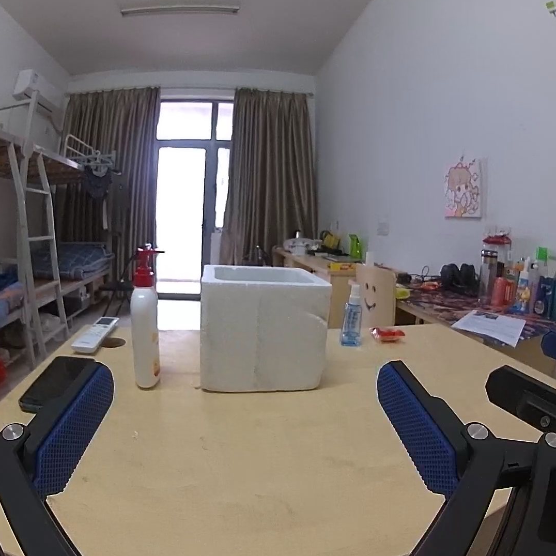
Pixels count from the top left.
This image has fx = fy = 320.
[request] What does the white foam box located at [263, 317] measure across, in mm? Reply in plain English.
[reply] The span of the white foam box located at [263, 317] from edge to edge is 175 mm.
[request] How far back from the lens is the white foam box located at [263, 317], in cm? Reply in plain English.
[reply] Relative to the camera, the white foam box located at [263, 317] sits at a depth of 41.9 cm.
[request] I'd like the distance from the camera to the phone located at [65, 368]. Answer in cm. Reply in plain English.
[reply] Relative to the camera, the phone located at [65, 368] sits at a depth of 42.7 cm.
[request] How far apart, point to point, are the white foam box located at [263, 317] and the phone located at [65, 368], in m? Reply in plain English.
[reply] The direct distance between the white foam box located at [263, 317] and the phone located at [65, 368] works out to 0.319 m.
